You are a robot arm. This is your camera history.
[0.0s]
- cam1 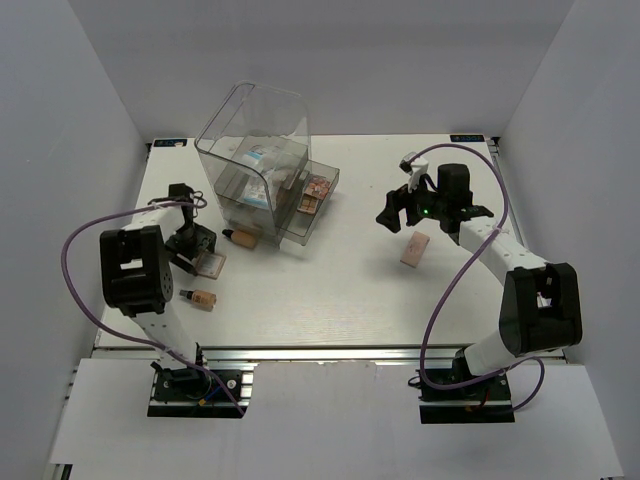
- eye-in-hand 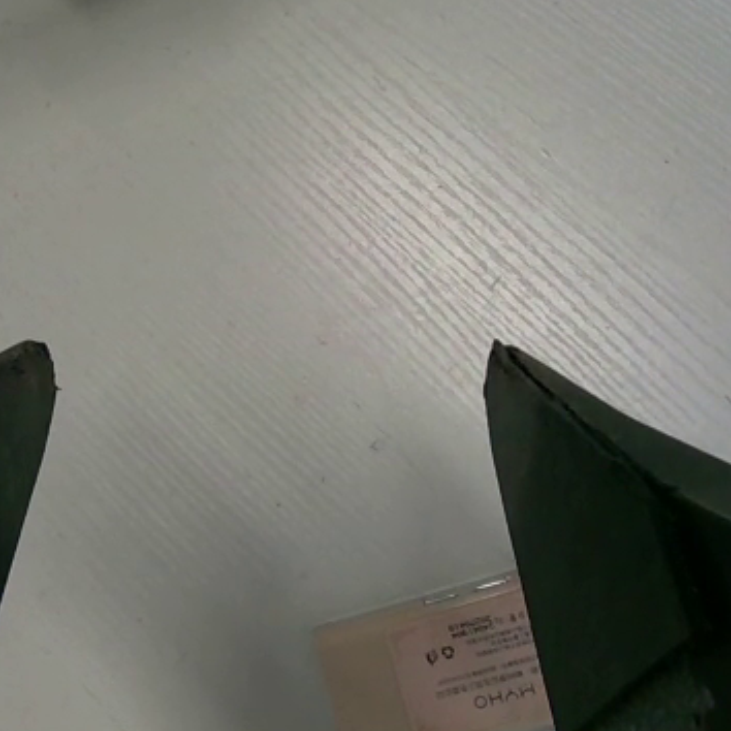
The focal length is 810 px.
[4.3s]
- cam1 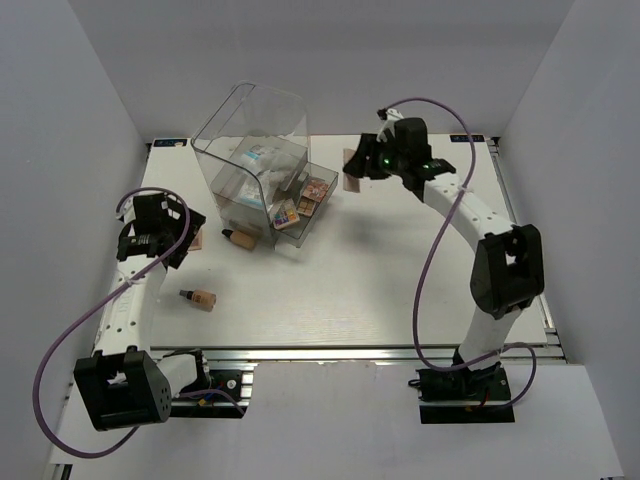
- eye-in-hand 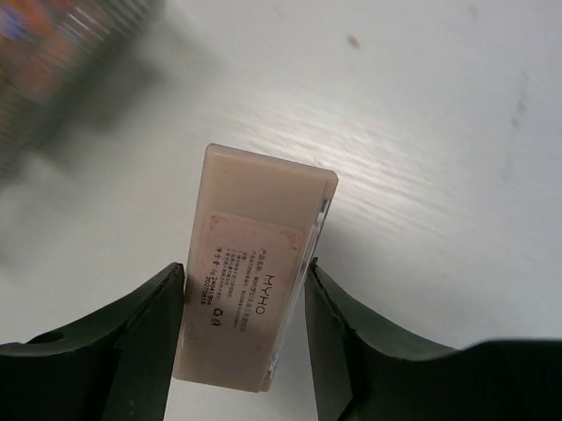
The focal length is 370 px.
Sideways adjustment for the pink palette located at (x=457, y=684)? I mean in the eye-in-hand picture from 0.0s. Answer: 54 millimetres right
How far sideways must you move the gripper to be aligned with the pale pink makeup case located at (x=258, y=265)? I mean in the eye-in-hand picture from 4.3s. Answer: 5 millimetres right
